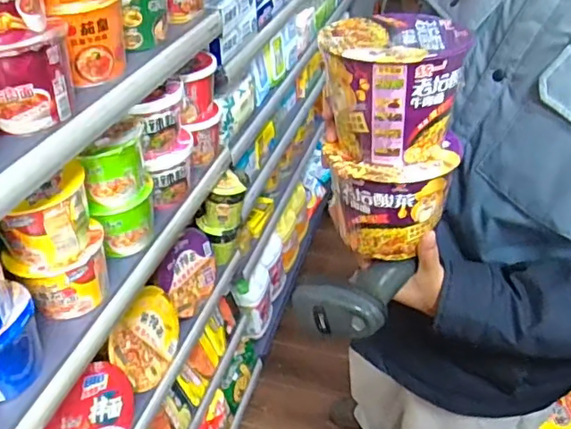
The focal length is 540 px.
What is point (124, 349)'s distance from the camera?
0.966m

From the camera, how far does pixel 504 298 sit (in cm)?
53.9

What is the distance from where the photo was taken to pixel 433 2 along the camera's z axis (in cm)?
61.5

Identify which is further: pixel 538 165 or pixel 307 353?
pixel 307 353

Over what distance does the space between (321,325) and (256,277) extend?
102.2 centimetres

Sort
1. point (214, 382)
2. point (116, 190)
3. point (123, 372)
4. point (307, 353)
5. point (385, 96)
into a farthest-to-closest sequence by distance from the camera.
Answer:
point (307, 353)
point (214, 382)
point (123, 372)
point (116, 190)
point (385, 96)

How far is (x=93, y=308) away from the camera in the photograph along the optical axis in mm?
804

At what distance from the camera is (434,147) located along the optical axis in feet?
1.640

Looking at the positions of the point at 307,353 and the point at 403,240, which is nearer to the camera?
the point at 403,240

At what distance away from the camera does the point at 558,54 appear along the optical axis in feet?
1.543

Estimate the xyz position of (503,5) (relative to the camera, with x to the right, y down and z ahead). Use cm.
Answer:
(21.8, -20.8, 52.5)

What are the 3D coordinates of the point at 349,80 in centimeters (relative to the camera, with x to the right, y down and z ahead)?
(5.4, -11.3, 45.2)

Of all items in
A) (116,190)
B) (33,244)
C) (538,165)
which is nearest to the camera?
(538,165)

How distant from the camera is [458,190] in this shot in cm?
58.7

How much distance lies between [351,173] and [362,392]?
77.8 centimetres

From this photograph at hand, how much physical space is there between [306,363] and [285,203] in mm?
549

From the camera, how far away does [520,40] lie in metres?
0.503

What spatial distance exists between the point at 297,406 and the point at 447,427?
2.725 ft

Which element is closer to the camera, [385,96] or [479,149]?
[385,96]

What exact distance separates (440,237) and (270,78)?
2.872 feet

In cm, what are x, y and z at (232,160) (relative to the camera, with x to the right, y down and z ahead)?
(-11.4, -11.8, 118.7)

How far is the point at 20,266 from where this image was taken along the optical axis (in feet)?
2.435

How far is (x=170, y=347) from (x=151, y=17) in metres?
0.608
